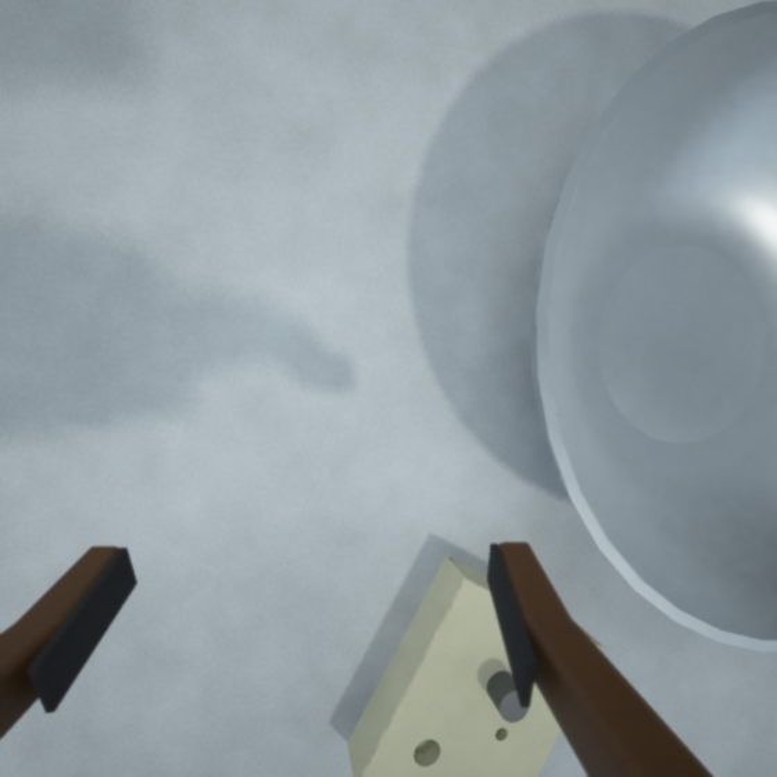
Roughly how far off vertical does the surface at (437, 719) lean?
90°

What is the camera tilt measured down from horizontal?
77°

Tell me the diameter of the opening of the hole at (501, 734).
4 mm

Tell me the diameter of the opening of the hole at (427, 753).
8 mm

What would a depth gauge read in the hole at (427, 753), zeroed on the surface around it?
5 mm

